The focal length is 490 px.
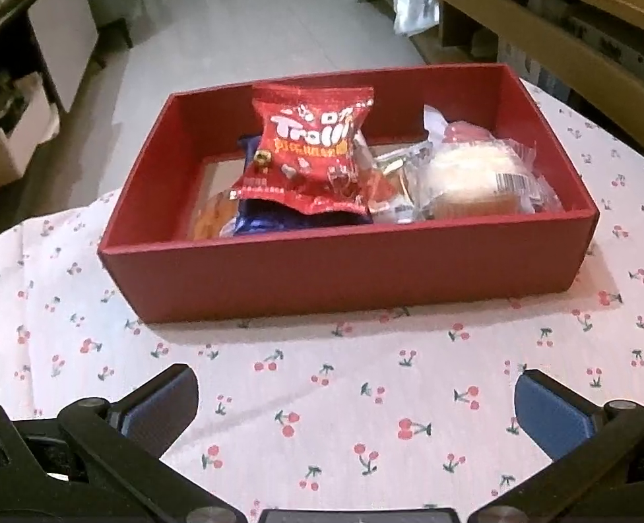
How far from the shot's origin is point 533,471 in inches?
8.57

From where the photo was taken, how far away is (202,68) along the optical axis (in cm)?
128.7

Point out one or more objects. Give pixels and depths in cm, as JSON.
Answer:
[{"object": "wrapped bun", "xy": [470, 182], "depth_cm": 27.0}, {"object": "blue packet", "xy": [266, 218], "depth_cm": 27.7}, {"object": "red box", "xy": [348, 271], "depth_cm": 27.4}, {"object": "red Trolli bag", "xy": [312, 152], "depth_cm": 28.3}, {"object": "cherry-print tablecloth", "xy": [361, 409], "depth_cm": 25.6}]

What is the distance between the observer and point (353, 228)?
25.3 centimetres

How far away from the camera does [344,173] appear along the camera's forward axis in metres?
0.271

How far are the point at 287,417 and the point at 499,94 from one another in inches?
11.91

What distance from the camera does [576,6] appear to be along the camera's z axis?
486mm

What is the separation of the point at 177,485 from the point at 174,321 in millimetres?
253

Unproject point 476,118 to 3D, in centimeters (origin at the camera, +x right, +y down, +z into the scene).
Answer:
(13.1, -12.3, 39.5)

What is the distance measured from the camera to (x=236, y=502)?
0.227 m

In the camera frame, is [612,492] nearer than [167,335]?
Yes

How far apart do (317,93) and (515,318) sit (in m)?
0.190

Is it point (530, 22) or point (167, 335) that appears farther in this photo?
point (530, 22)

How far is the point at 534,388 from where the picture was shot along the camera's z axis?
0.382ft

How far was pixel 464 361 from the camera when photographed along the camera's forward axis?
0.878 ft

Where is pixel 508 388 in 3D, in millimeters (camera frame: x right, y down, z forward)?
(102, 71, 252)

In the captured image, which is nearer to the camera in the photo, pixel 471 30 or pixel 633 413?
pixel 633 413

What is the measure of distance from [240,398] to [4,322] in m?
0.204
